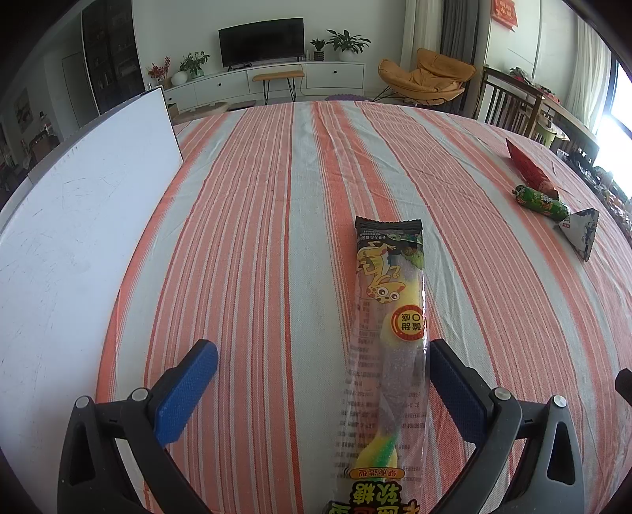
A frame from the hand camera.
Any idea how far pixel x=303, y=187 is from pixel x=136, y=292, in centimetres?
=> about 15.2cm
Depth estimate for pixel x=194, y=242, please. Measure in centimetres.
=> about 15.9cm
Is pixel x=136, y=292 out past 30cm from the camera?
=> nope
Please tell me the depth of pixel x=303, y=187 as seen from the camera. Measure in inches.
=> about 7.6in
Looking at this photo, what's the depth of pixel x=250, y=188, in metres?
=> about 0.194m
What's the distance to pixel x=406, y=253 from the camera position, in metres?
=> about 0.133m
